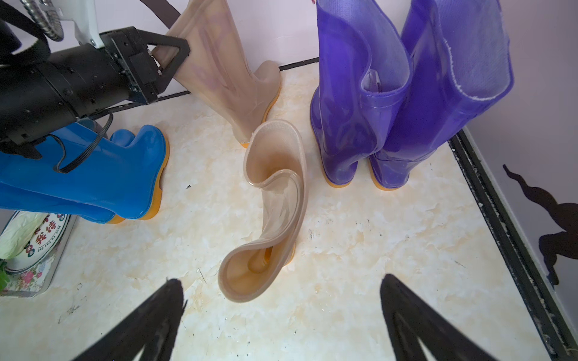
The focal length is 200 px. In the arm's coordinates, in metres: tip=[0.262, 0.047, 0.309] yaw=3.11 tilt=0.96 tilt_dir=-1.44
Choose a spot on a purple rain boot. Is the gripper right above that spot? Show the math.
Purple rain boot: at (364, 58)
Spot straight below the gripper: (319, 286)
Offset right in the picture ≈ 0.072 m
Offset up in the picture ≈ 0.185 m
Picture right, in the arm's axes = (cos(yaw), sin(yaw)) = (cos(3.11), sin(3.11)) = (-1.000, 0.032)
Picture up, in the arm's axes = (-sin(yaw), cos(yaw)) = (-0.032, -1.000)
Move = offset right * picture right + offset up * picture up = 0.072 * (-1.000, 0.032) + 0.185 * (-0.032, -1.000) = (-0.078, -0.183) m
New position = tip + move = (0.262, 0.047) + (-0.078, -0.183) = (0.184, -0.136) m
Length of the move = sqrt((-0.078)^2 + (-0.183)^2) = 0.199 m
Lined up (within 0.02 m)? 0.199 >= 0.02, so no
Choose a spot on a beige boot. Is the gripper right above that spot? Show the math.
Beige boot: at (215, 74)
Spot straight below the gripper: (319, 286)
Offset right in the picture ≈ -0.130 m
Offset up in the picture ≈ 0.276 m
Picture right, in the arm's axes = (cos(yaw), sin(yaw)) = (cos(3.11), sin(3.11)) = (-1.000, 0.032)
Picture up, in the arm's axes = (-sin(yaw), cos(yaw)) = (-0.032, -1.000)
Move = offset right * picture right + offset up * picture up = -0.130 * (-1.000, 0.032) + 0.276 * (-0.032, -1.000) = (0.121, -0.280) m
New position = tip + move = (0.262, 0.047) + (0.121, -0.280) = (0.383, -0.233) m
Length of the move = sqrt(0.121^2 + (-0.280)^2) = 0.305 m
Lined up (within 0.02 m)? 0.305 >= 0.02, so no
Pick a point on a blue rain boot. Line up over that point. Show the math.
Blue rain boot: at (113, 182)
Spot straight below the gripper: (319, 286)
Offset right in the picture ≈ -0.366 m
Offset up in the picture ≈ 0.159 m
Picture right, in the arm's axes = (cos(yaw), sin(yaw)) = (cos(3.11), sin(3.11)) = (-1.000, 0.032)
Picture up, in the arm's axes = (-sin(yaw), cos(yaw)) = (-0.032, -1.000)
Move = offset right * picture right + offset up * picture up = -0.366 * (-1.000, 0.032) + 0.159 * (-0.032, -1.000) = (0.361, -0.171) m
New position = tip + move = (0.262, 0.047) + (0.361, -0.171) = (0.623, -0.124) m
Length of the move = sqrt(0.361^2 + (-0.171)^2) = 0.399 m
Lined up already (within 0.02 m)? 0.399 >= 0.02, so no
